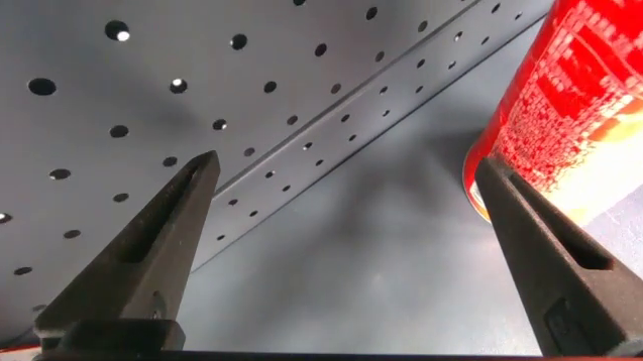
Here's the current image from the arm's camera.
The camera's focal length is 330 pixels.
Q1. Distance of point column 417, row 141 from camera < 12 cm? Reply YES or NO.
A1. NO.

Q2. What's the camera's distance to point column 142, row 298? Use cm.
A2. It's 7.3 cm away.

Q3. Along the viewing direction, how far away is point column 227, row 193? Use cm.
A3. The depth is 16.0 cm.

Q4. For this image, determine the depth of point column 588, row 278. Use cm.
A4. Roughly 7.5 cm from the viewpoint.

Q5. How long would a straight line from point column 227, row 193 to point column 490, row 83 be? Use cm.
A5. Somewhere around 16.8 cm.

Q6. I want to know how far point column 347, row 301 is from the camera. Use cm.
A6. Its depth is about 17.6 cm.

